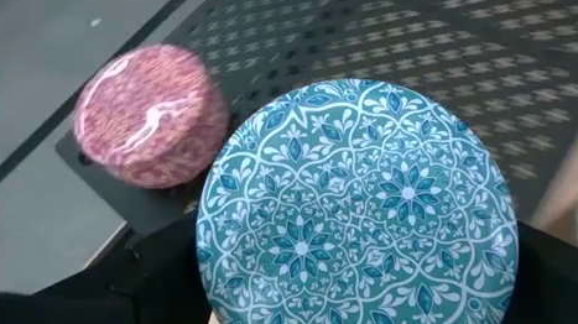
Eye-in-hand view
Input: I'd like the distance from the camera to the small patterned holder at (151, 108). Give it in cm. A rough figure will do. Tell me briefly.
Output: 17 cm from the camera.
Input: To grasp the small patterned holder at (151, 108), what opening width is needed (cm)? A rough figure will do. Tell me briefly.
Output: Somewhere near 7 cm.
